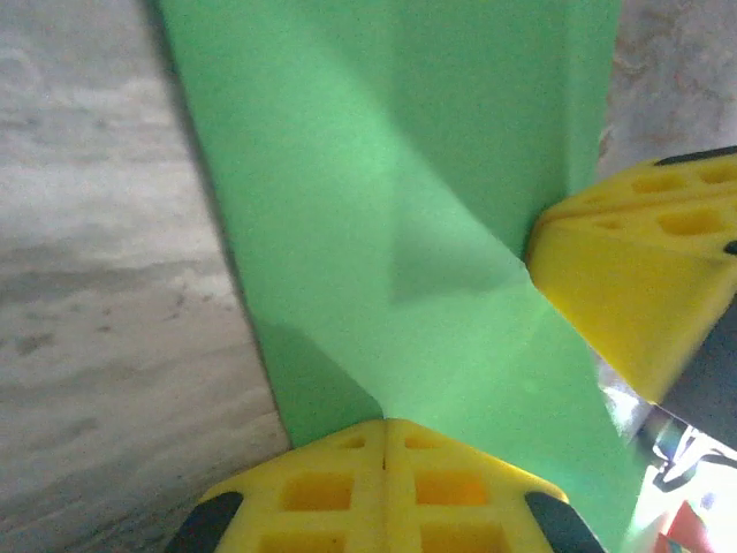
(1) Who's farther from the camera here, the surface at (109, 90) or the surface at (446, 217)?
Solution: The surface at (446, 217).
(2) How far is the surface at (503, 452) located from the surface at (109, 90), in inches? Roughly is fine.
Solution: 5 inches.
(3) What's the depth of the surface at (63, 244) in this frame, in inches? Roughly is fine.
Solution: 2 inches.
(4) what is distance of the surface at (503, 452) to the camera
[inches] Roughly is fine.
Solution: 5 inches.
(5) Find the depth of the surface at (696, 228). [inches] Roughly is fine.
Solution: 4 inches.
